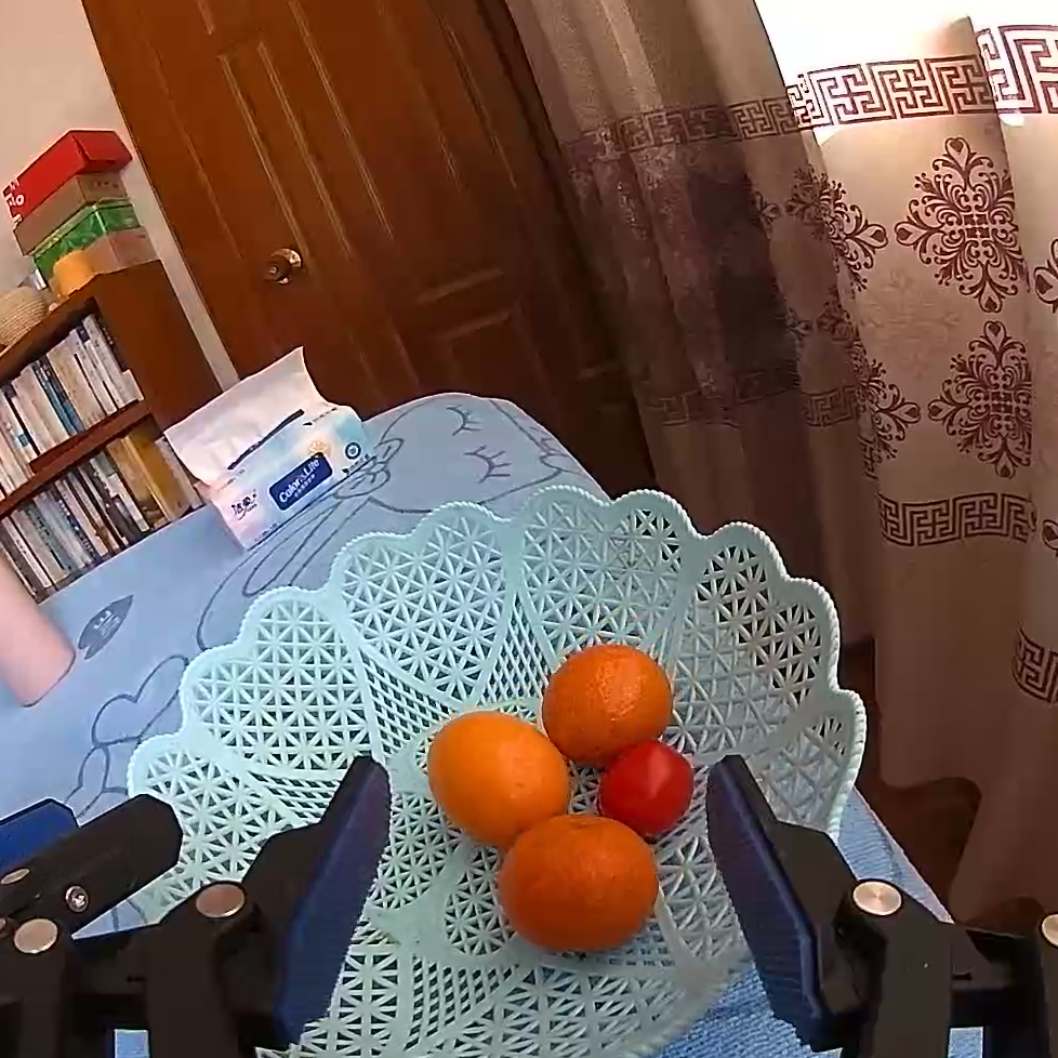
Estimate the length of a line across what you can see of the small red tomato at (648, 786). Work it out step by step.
Actual span ~ 2.4 cm
Endpoints: (608, 765), (686, 807)
Apparent span = sqrt((686 - 608)**2 + (807 - 765)**2) = 89 px
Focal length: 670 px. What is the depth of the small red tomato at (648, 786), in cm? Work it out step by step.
Depth = focal length * actual span / apparent span = 670 * 2.4 / 89 = 18.1 cm
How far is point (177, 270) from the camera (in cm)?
109.7
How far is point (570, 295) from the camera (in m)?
1.190
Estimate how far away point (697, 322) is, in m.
0.807
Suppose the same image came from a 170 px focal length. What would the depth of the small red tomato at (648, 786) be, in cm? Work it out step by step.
Depth = focal length * actual span / apparent span = 170 * 2.4 / 89 = 4.6 cm
